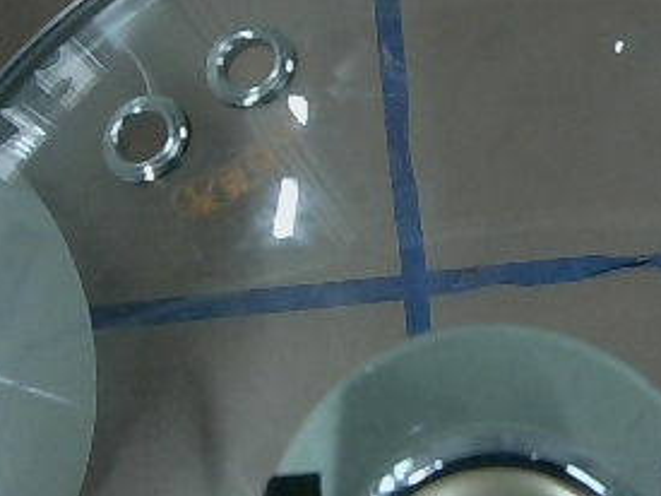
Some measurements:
Query: Please identify which of the spot at <537, 487> and the spot at <15, 99> is nearest the camera.
Result: spot at <537, 487>
Query: Report the depth value at the spot at <215, 379>. Report lengths in centimeters. Leave out the unit.
Result: 44.9
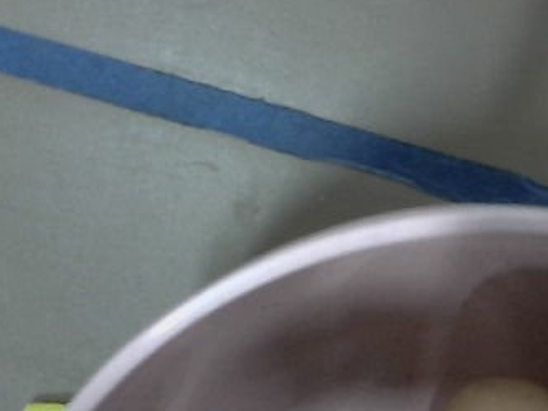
Query: Report the depth value at the spot at <78, 266>. Report lengths in centimeters. Leave out the unit.
Result: 18.4
